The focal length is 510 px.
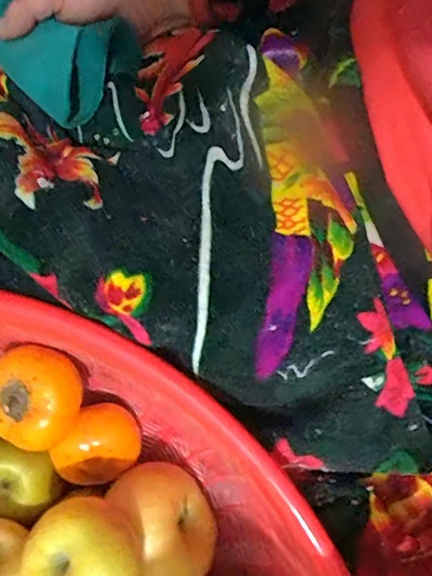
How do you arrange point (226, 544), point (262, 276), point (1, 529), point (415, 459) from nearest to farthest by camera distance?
point (262, 276) → point (415, 459) → point (1, 529) → point (226, 544)

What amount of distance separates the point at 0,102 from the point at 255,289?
8.17 inches

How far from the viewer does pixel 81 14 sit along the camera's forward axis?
13.82 inches

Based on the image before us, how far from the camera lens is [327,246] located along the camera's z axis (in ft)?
0.91

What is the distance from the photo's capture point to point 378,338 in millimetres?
272

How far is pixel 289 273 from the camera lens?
0.884 ft

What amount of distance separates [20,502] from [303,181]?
291 mm

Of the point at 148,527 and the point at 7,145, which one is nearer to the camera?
the point at 7,145

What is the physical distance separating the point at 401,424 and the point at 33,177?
24.2 centimetres

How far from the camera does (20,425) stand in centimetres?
32.0

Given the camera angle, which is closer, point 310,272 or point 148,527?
point 310,272

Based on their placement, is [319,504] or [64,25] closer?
[319,504]

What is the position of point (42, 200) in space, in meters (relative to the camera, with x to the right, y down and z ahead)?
(-0.093, -0.047, 0.272)

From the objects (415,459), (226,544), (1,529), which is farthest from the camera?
(226,544)

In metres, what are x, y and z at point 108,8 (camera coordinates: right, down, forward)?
(-0.076, -0.199, 0.351)

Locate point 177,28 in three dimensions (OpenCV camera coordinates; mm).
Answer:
(-28, -192, 367)

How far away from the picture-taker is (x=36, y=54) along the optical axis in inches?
13.13

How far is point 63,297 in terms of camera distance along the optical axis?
0.895 ft

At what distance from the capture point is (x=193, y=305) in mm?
263

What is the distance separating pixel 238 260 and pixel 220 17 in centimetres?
18.3

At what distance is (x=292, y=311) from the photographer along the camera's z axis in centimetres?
27.1

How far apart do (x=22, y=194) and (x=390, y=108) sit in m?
0.20
